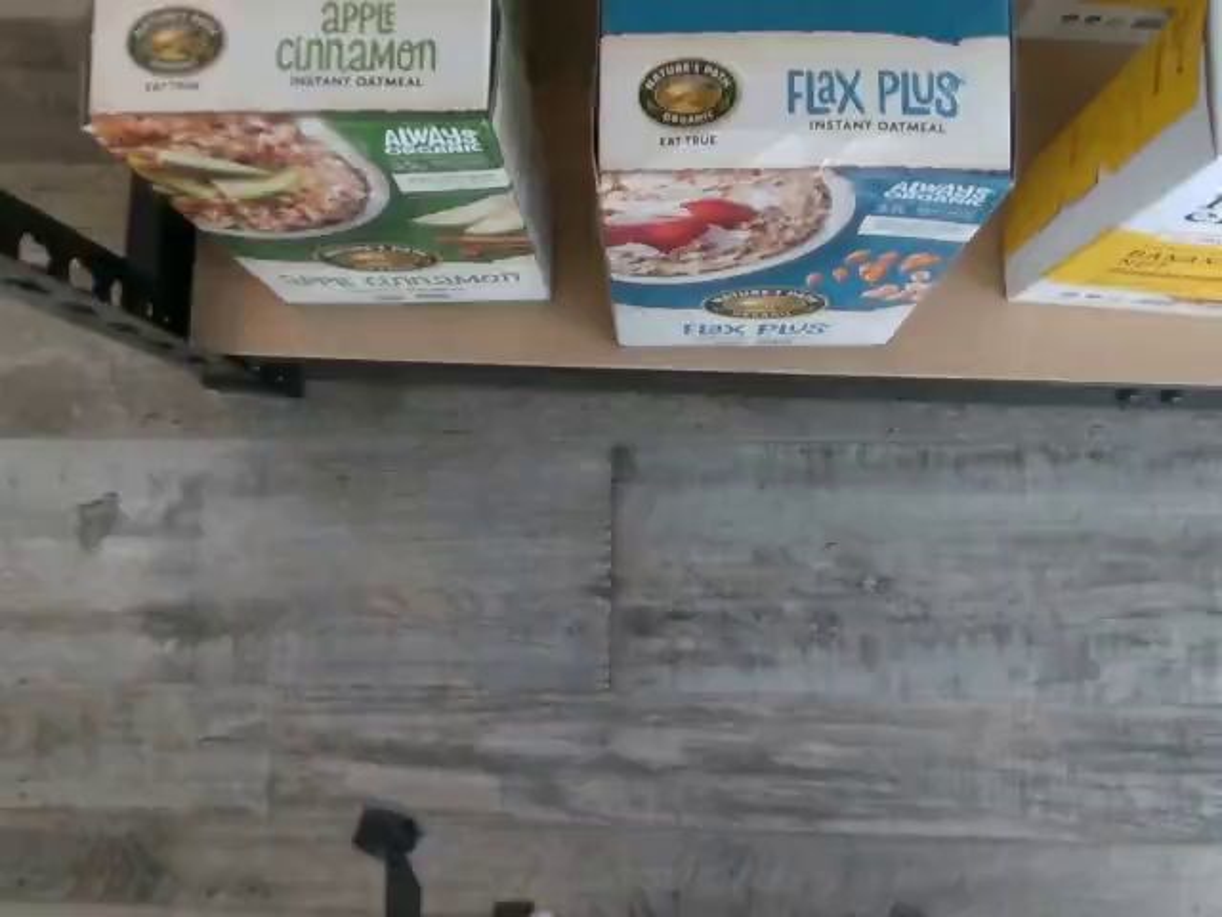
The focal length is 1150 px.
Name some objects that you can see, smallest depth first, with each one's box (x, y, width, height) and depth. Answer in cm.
- blue oatmeal box: [600, 0, 412, 346], 34.1 cm
- green oatmeal box: [86, 0, 464, 304], 36.1 cm
- yellow cereal box: [1006, 0, 216, 315], 40.9 cm

